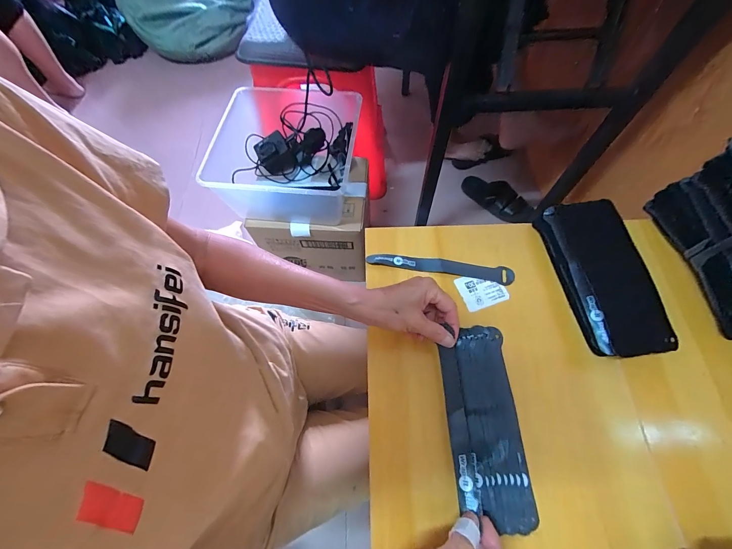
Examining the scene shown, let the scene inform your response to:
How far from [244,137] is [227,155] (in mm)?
67

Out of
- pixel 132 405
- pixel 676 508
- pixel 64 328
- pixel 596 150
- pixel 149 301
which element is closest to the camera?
pixel 64 328

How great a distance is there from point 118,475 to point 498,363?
0.357m

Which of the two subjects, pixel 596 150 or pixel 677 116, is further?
pixel 596 150

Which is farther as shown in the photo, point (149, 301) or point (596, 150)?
point (596, 150)

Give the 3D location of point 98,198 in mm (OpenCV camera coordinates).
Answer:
(-170, -48, 196)

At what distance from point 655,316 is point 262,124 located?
2.742 feet

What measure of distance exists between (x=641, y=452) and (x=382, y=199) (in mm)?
991

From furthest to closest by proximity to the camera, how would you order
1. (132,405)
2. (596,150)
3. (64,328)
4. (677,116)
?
(596,150), (677,116), (132,405), (64,328)

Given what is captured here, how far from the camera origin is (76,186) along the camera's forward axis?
0.186 meters

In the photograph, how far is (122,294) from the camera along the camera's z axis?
7.39 inches

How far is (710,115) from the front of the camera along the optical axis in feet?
1.990

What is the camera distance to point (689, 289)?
0.389 m

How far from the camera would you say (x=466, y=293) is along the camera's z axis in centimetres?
40.9

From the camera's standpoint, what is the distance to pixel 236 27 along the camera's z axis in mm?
1434

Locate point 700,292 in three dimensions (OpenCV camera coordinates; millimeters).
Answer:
(423, 23, 390)

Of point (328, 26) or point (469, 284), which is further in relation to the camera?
point (328, 26)

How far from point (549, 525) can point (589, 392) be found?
151 millimetres

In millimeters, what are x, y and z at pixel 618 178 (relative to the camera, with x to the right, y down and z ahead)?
(629, -239, 769)

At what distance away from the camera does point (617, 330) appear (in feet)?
1.194

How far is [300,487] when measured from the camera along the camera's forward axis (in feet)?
1.299

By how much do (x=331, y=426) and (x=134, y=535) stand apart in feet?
0.973

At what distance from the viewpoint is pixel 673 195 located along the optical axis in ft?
1.390
